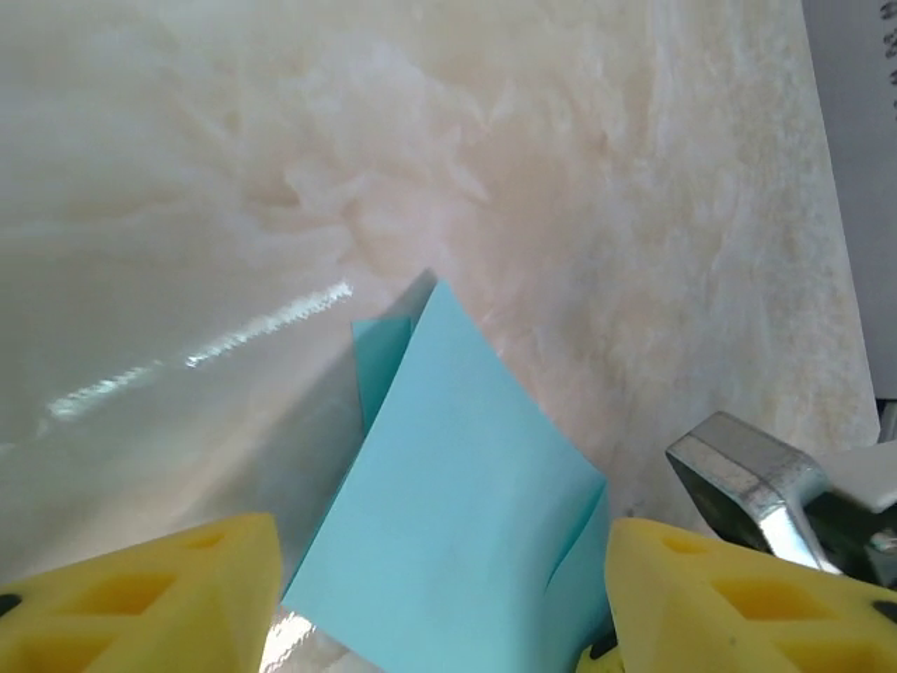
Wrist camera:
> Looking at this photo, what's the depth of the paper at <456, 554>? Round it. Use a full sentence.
The paper at <456, 554> sits 6 inches from the camera.
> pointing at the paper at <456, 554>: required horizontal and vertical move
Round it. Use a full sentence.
The alignment correction needed for the paper at <456, 554> in the tool frame is 0 inches right and 2 inches down.
